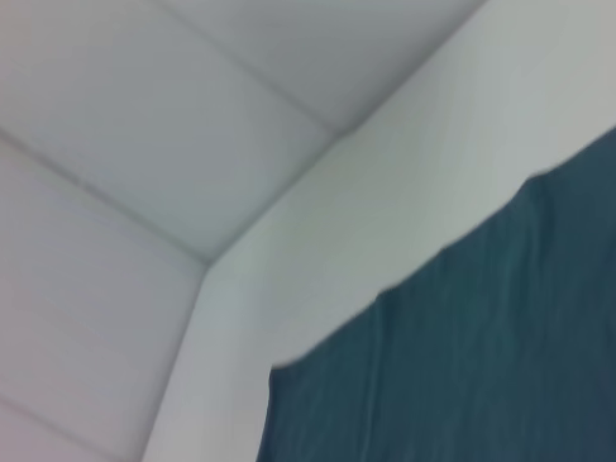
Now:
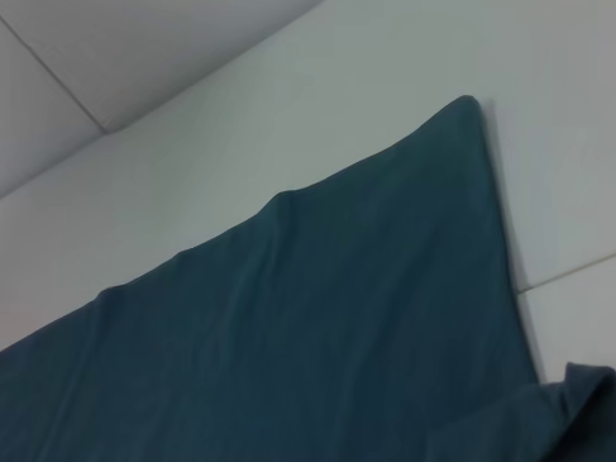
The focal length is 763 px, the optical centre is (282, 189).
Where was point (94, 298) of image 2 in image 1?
[373, 300]
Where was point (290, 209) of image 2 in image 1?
[543, 192]
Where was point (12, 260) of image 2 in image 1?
[288, 270]
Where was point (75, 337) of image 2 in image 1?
[365, 338]
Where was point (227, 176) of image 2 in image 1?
[469, 165]
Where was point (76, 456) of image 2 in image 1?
[396, 448]
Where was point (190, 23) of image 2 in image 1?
[397, 17]
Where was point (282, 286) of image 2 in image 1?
[553, 273]
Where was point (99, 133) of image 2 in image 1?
[334, 137]
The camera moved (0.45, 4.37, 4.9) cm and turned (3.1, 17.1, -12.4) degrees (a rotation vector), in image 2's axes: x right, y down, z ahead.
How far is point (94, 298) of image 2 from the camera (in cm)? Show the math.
Match in image 1: (373, 300)
Lens distortion: small
With the camera's turn undone = (373, 300) rotated by (-3.1, -17.1, 12.4) degrees = (113, 337)
Disparity in y = 337 − 298 = 39 px
Pixels from centre = 337 − 189 = 148 px
Depth = (focal length × move down − pixels from centre × move ahead) ÷ disparity = (763 × 4.37 − 148 × 4.9) ÷ 39 = (3334.31 − 725.2) ÷ 39 = 2609.11 ÷ 39 = 66.9 cm
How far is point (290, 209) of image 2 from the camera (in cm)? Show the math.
Match in image 1: (543, 192)
Lens distortion: small
With the camera's turn undone = (543, 192) rotated by (-3.1, -17.1, 12.4) degrees = (297, 261)
Disparity in y = 261 − 209 = 52 px
Pixels from centre = 261 − 189 = 72 px
Depth = (focal length × move down − pixels from centre × move ahead) ÷ disparity = (763 × 4.37 − 72 × 4.9) ÷ 52 = (3334.31 − 352.8) ÷ 52 = 2981.51 ÷ 52 = 57.3 cm
